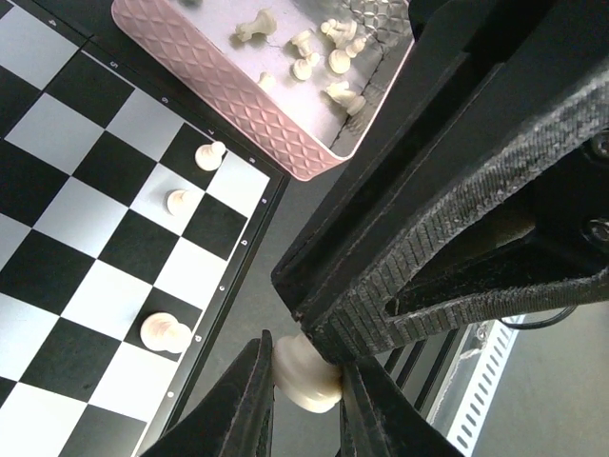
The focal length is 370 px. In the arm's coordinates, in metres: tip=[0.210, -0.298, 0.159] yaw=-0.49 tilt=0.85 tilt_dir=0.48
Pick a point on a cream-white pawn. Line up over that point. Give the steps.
Cream-white pawn: pixel (162, 332)
Going straight down, the gripper lands at: (308, 360)
Gap right in the picture ≈ -0.012 m
Gap up in the picture ≈ 0.001 m
Picture right, in the arm's axes = (cos(yaw), sin(yaw)) = (cos(-0.49), sin(-0.49)) = (0.882, -0.471)
Picture up, in the arm's axes = (-sin(yaw), cos(yaw)) = (0.471, 0.882)
Move = gap right * picture right + gap up * picture up = -0.012 * (0.882, -0.471) + 0.001 * (0.471, 0.882) = (-0.010, 0.007) m
Goal = tip + move = (0.210, -0.298) + (-0.010, 0.007) = (0.200, -0.291) m
Distance to move = sqrt((-0.010)^2 + 0.007^2) = 0.012 m
Lined up to begin with (within 0.02 m)? 0.012 < 0.02, so yes
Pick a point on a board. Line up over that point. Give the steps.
Board: pixel (98, 257)
Going straight down, the gripper lands at: (308, 360)
Gap right in the picture ≈ -0.044 m
Gap up in the picture ≈ 0.039 m
Picture right, in the arm's axes = (cos(yaw), sin(yaw)) = (cos(-0.49), sin(-0.49)) = (0.882, -0.471)
Picture up, in the arm's axes = (-sin(yaw), cos(yaw)) = (0.471, 0.882)
Move = gap right * picture right + gap up * picture up = -0.044 * (0.882, -0.471) + 0.039 * (0.471, 0.882) = (-0.020, 0.055) m
Goal = tip + move = (0.210, -0.298) + (-0.020, 0.055) = (0.190, -0.243) m
Distance to move = sqrt((-0.020)^2 + 0.055^2) = 0.059 m
Lined up to begin with (within 0.02 m)? 0.059 >= 0.02, so no
